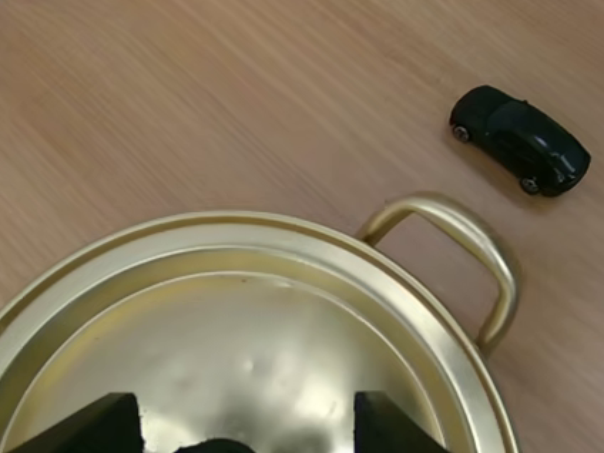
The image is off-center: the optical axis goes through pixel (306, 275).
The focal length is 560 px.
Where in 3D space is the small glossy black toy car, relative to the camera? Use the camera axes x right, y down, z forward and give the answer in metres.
(0.109, -0.051, 0.248)
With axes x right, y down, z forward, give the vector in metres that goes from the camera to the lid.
(-0.019, 0.016, 0.174)
